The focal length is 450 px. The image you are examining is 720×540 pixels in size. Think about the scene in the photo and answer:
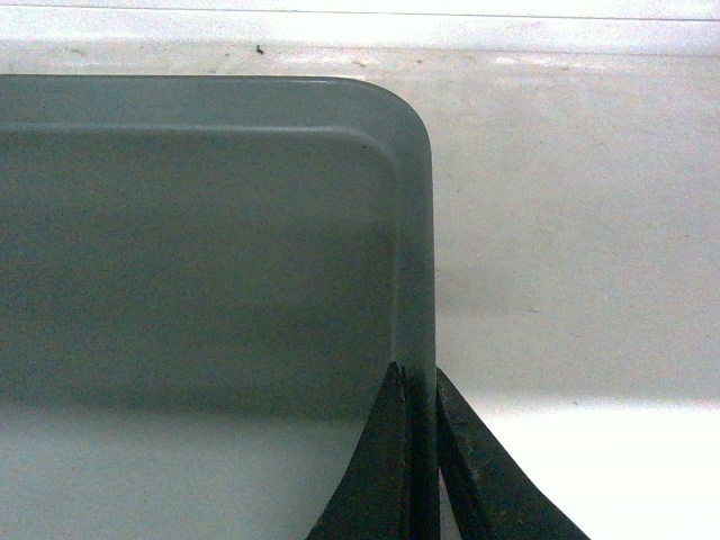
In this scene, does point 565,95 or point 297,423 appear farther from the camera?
point 565,95

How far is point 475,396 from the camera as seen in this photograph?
14.3 cm

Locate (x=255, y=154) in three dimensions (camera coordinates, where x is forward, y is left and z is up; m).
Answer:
(0.158, 0.040, 0.043)

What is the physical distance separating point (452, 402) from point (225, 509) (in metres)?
0.053

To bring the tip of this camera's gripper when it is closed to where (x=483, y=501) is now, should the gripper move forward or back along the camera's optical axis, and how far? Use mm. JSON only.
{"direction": "back", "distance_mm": 37}

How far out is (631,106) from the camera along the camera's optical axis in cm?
23.9

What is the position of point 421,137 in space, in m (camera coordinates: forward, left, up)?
(0.154, -0.017, 0.048)

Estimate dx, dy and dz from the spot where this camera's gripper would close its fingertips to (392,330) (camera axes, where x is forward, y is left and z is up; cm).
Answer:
(2.9, 0.3, 0.8)

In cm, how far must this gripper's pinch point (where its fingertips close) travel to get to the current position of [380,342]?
2.7

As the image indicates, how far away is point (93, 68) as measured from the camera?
0.859ft

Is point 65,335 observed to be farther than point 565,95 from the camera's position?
No

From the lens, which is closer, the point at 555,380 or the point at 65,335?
the point at 65,335

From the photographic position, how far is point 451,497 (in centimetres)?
7.3

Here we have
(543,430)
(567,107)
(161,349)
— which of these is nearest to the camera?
(161,349)

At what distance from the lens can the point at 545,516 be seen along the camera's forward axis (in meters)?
0.062

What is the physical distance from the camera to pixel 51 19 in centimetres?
26.8

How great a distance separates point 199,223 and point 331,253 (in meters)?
0.042

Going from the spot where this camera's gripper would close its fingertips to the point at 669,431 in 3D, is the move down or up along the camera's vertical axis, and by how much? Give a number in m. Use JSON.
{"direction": "down", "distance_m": 0.025}

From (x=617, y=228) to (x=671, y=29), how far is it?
155 mm

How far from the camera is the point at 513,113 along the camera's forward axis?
0.236 meters

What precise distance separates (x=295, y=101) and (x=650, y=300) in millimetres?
150

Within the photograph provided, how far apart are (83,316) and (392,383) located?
3.51 inches

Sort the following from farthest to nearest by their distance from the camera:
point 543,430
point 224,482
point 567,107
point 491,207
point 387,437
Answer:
point 567,107 > point 491,207 > point 543,430 > point 224,482 > point 387,437

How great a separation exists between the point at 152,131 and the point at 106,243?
5.3 centimetres

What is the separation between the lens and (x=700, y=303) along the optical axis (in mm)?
168

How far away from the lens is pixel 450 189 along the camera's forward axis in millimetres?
197

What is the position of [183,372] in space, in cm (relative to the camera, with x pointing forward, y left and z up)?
(11.2, 4.6, -2.4)
